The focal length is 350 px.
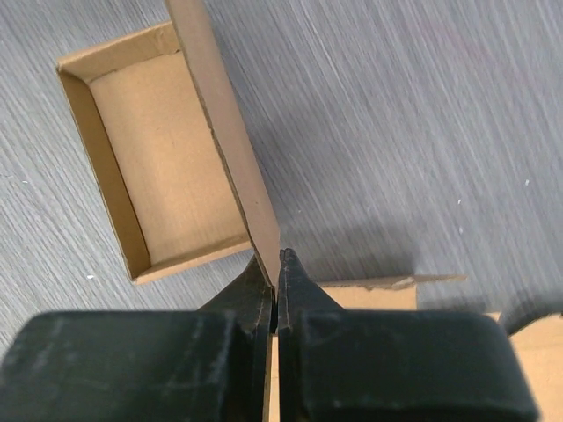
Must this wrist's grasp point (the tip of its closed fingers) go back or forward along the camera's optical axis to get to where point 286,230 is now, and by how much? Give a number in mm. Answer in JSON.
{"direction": "forward", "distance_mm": 85}

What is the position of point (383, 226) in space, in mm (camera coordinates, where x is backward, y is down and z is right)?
(-244, 11, 71)

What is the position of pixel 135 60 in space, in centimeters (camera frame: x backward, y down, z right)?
(-20.2, -8.9, -8.7)

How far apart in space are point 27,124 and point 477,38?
0.301 meters

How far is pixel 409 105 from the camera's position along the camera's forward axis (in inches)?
9.37

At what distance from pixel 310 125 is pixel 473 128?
0.120 m

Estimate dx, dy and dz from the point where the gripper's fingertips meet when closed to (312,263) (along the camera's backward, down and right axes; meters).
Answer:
(-0.091, 0.019, 0.024)

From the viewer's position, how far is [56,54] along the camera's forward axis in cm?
20.4

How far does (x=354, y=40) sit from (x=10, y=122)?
0.221 metres

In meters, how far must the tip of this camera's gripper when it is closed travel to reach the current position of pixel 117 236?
0.099

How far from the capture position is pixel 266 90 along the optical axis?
0.224 m

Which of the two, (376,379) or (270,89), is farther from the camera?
(270,89)

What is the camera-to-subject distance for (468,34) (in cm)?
23.9

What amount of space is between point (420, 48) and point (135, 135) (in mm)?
198

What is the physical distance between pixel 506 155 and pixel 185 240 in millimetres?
237

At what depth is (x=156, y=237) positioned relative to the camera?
216 millimetres

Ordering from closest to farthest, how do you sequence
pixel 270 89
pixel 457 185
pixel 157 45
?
pixel 157 45 → pixel 270 89 → pixel 457 185

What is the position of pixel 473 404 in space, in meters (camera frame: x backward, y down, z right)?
(-0.029, 0.017, 0.016)

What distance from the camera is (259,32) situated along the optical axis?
0.219 m

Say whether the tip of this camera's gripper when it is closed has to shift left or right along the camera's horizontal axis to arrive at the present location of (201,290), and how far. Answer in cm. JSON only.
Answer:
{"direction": "left", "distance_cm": 5.2}

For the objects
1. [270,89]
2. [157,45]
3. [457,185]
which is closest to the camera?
[157,45]

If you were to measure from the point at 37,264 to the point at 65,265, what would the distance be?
17 mm

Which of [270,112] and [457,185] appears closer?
[270,112]

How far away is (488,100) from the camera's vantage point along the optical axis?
0.246 metres

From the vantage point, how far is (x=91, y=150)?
7.50 inches

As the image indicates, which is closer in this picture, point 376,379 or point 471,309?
point 376,379

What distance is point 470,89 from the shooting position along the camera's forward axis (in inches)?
9.57
